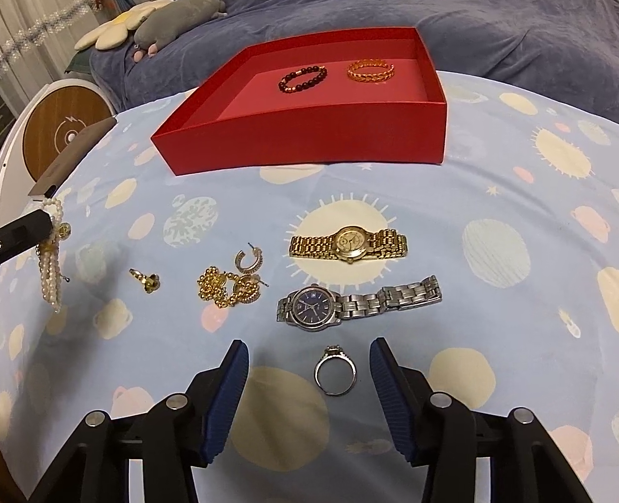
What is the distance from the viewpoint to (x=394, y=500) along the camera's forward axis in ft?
0.289

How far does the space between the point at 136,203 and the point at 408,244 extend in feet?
0.811

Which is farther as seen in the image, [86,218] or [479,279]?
[86,218]

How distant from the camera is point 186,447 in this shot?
5.8cm

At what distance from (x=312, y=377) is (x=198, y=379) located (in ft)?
0.204

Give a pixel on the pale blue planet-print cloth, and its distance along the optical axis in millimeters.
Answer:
[520,320], 121 millimeters

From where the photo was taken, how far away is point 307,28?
0.624 metres

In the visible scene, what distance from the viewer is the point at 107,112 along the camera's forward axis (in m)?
0.924

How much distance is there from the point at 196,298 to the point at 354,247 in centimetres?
10.1

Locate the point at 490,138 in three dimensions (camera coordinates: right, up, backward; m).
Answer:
(0.154, 0.098, -0.202)

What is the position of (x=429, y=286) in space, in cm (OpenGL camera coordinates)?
(6.2, -1.8, -14.1)

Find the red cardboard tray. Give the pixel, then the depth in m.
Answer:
(306, 134), 0.196 m

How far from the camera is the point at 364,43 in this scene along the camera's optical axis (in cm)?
31.0

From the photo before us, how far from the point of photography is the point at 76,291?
0.203 m

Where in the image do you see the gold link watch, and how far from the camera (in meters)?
(349,244), 0.168 meters

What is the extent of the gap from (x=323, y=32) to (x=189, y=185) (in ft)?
0.893

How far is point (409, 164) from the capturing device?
197 millimetres

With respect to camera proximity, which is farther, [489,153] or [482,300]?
[489,153]

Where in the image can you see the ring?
(334, 376)

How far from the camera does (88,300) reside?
0.193 m
